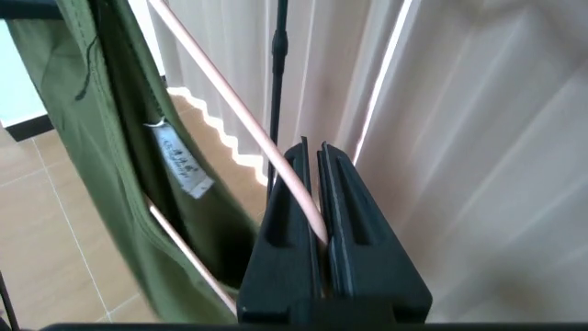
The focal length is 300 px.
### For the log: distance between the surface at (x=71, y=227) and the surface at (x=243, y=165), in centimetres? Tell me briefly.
As the crow flies, the surface at (x=71, y=227) to the surface at (x=243, y=165) is 74 centimetres.

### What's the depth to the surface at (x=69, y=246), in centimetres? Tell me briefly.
The surface at (x=69, y=246) sits 116 centimetres from the camera.

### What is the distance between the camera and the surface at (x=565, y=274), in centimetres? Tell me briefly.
From where the picture was taken, the surface at (x=565, y=274) is about 57 centimetres away.

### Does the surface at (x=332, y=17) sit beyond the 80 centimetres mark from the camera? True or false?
false

